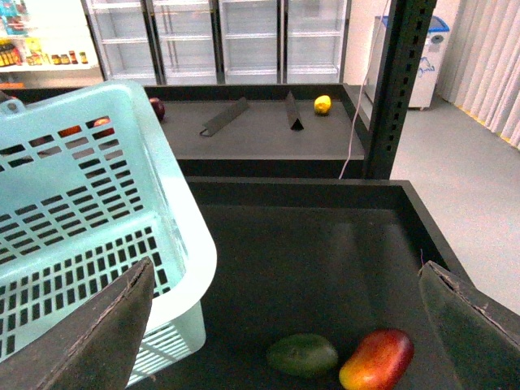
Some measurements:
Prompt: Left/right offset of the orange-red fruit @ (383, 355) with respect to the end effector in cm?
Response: right 16.5 centimetres

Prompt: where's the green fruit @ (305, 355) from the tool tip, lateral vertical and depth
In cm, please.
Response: right 5.7 centimetres, down 35.4 centimetres and forward 21.0 centimetres

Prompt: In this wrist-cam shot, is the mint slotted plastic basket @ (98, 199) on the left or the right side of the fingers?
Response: left

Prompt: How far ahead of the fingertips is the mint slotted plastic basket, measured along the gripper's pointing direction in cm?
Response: 28.3 centimetres

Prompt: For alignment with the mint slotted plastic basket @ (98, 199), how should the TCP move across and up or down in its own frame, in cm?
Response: left 21.8 centimetres and down 13.9 centimetres

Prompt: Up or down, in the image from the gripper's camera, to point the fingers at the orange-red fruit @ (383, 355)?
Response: down

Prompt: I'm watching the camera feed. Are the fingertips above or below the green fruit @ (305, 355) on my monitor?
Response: above

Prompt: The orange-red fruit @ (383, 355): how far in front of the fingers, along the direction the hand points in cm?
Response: 20.5 centimetres

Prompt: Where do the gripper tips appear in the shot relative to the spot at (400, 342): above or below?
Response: above

